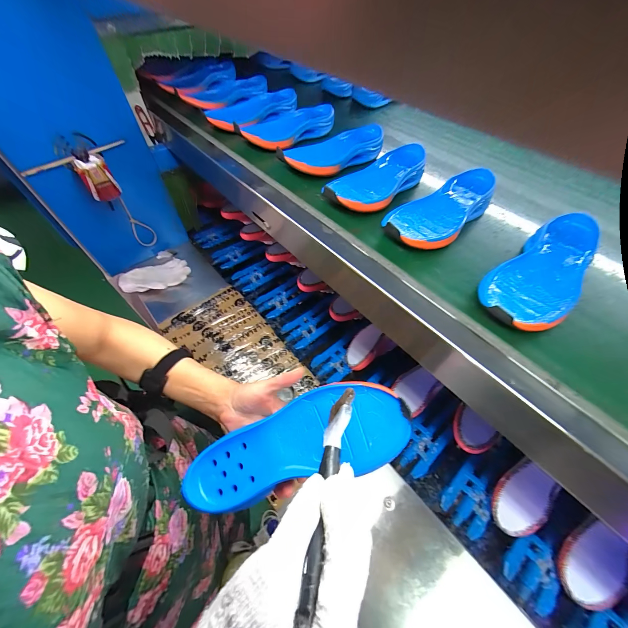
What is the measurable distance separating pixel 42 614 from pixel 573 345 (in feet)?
1.709

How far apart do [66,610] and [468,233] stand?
600 mm

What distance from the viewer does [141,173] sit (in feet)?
2.628

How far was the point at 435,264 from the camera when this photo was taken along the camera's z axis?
404 millimetres

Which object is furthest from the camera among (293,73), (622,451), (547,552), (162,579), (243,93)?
(293,73)

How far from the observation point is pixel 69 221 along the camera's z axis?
727 millimetres

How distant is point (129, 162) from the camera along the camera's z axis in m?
0.774

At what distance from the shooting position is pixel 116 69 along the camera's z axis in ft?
2.068

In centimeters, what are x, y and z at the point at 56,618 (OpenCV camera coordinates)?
(-15.5, 18.4, 16.3)

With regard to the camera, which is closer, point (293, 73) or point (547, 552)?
point (547, 552)

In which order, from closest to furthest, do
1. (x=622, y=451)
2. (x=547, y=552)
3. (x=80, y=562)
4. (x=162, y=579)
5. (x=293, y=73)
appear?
(x=80, y=562), (x=622, y=451), (x=162, y=579), (x=547, y=552), (x=293, y=73)

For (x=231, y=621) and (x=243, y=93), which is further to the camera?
(x=243, y=93)

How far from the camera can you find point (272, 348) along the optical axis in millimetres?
730

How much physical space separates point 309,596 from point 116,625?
0.812 feet

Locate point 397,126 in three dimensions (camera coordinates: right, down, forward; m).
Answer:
(0.208, -0.466, 0.673)

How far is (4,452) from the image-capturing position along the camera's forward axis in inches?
6.13

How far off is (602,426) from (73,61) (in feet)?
3.996

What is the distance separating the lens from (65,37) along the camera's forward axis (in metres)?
0.626

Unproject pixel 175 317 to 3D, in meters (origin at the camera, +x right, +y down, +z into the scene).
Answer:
(-0.400, 0.011, 0.779)

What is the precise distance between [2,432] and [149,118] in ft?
2.806

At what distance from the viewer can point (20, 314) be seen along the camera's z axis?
0.629ft

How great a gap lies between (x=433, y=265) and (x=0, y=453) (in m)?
0.462

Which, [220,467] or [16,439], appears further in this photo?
[220,467]
